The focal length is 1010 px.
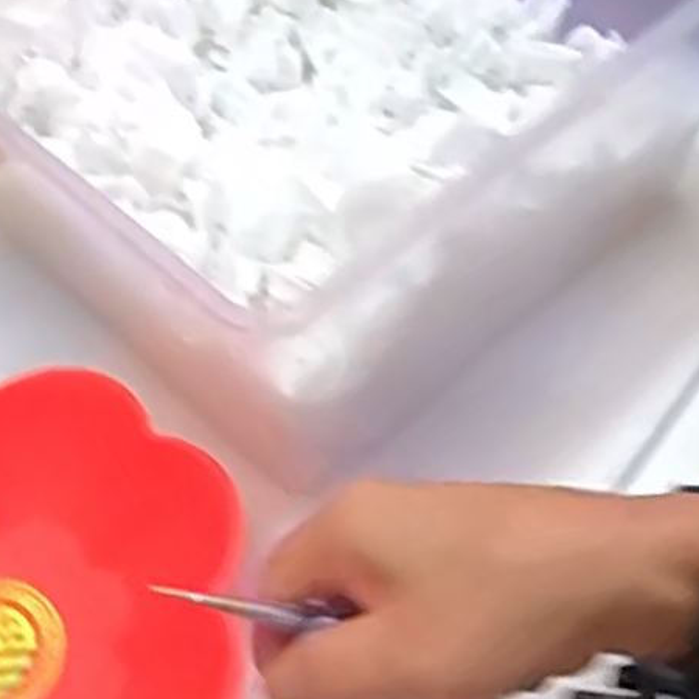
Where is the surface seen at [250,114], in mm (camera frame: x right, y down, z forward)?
(-45, -108, 461)

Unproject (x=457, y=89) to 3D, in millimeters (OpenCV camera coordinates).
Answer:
(51, -125, 493)

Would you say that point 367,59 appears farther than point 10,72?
Yes

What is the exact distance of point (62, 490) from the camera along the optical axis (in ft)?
1.32

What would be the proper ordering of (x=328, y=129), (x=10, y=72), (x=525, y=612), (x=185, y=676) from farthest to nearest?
1. (x=328, y=129)
2. (x=10, y=72)
3. (x=185, y=676)
4. (x=525, y=612)

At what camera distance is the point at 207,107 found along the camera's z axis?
1.480 ft

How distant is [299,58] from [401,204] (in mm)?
171

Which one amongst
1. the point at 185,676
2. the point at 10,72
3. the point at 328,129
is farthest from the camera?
the point at 328,129

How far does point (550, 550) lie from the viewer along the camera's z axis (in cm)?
26.1

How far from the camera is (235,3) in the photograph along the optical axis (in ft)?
1.57

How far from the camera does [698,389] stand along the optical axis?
45.0 cm

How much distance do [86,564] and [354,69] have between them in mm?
257

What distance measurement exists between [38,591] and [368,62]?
0.919 ft

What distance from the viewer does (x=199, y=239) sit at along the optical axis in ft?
1.24

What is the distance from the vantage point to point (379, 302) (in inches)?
13.79

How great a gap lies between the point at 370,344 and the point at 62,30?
0.601 ft

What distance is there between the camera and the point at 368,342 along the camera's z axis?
14.02 inches

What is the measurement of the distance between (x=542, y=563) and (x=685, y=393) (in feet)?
0.71

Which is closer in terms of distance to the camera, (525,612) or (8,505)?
(525,612)

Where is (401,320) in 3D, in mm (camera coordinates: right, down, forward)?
(18, -10, 360)

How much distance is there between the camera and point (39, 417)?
405 mm

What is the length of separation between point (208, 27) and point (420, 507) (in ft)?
0.96

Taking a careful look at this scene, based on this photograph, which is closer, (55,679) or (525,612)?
(525,612)
